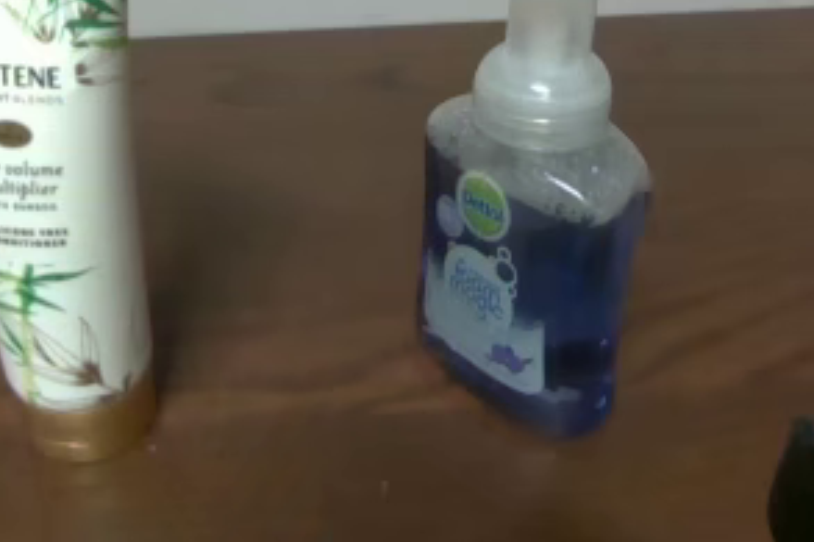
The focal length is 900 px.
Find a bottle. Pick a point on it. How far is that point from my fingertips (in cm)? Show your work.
Where the fingertips would meet: pixel (323, 485), depth ≈ 9.5 cm
Bottle: pixel (534, 168), depth ≈ 27.6 cm
Forward = object depth − fingertip depth = 27.6 − 9.5 = 18.1 cm
Right of the fingertips ≈ 6.4 cm
Down from the fingertips ≈ -3.1 cm
Total distance = √(forward² + right² + down²) = √(18.1² + 6.4² + (-3.1)²) = 19.4 cm
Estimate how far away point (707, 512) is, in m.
0.286
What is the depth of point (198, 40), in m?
0.609
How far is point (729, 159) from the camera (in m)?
0.474
